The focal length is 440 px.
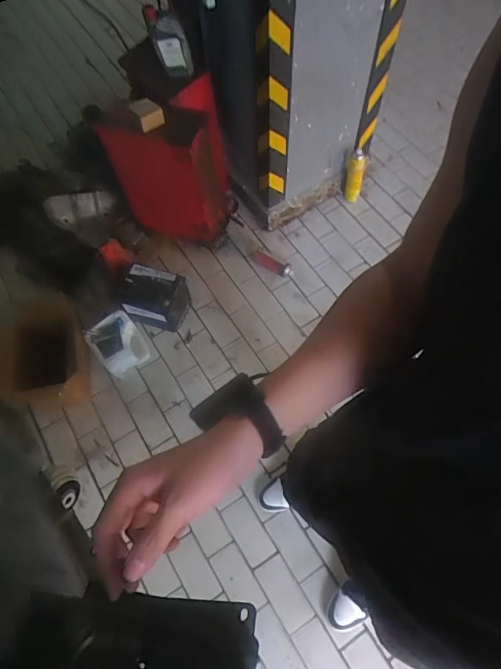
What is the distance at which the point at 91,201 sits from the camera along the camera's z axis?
173.5 cm

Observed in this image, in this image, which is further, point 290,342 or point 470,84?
point 290,342

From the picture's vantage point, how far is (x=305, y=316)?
1820 mm

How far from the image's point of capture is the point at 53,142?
2.227m

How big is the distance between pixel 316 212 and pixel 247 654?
6.017 ft

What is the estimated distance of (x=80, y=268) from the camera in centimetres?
177.0

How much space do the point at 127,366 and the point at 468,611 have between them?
1477mm

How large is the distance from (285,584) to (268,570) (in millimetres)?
65

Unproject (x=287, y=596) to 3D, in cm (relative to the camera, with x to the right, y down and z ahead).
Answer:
(11.4, 79.8, 134.4)

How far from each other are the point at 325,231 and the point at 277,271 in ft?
0.974

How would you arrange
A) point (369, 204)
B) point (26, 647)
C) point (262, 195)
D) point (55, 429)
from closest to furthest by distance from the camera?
point (26, 647) < point (55, 429) < point (262, 195) < point (369, 204)

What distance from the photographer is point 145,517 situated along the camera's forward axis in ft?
1.267

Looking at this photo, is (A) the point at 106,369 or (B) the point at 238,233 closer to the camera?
(A) the point at 106,369

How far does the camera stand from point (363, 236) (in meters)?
1.971

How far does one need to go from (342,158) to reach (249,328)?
0.845 meters

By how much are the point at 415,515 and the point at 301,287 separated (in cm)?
152.0

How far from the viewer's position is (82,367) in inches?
63.01

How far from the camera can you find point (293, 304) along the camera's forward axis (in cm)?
183.3

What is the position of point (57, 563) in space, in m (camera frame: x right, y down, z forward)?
(-0.247, 0.293, 0.562)

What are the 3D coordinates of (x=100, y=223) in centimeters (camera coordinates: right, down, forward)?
(-60.9, -44.8, 177.4)

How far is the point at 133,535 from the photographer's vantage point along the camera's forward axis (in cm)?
38.0

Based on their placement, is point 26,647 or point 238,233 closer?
point 26,647

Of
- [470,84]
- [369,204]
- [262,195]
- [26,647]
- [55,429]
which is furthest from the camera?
[369,204]
